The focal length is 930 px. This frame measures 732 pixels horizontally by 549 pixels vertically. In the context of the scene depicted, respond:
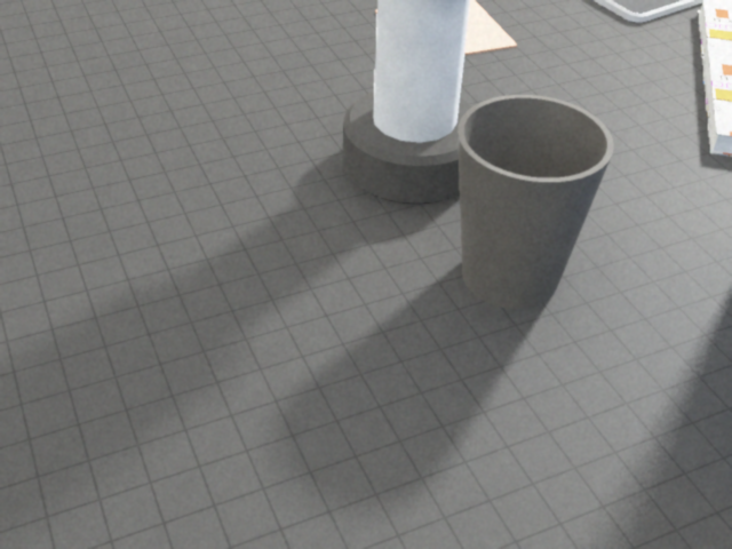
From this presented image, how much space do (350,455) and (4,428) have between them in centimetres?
15.9

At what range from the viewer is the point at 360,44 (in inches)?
27.74

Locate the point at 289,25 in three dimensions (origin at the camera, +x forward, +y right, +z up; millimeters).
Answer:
(723, -59, 193)

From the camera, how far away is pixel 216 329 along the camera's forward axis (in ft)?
1.569

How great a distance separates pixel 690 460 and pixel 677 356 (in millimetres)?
66

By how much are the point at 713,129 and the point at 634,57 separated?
0.108 meters

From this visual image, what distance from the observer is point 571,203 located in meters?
0.441

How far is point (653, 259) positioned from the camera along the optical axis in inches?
20.86

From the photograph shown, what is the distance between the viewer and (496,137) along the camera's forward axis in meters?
0.489

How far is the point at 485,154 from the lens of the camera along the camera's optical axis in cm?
49.1

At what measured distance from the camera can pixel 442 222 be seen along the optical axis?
549mm

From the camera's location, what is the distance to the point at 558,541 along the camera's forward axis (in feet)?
1.288

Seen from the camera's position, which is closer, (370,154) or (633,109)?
(370,154)

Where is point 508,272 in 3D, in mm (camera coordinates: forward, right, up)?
(475, 73, 1)

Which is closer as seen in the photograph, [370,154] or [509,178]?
[509,178]

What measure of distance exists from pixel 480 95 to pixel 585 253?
6.83 inches

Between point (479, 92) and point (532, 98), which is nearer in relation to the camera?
point (532, 98)

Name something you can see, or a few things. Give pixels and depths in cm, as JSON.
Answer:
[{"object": "cup", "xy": [519, 211], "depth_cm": 44.2}]
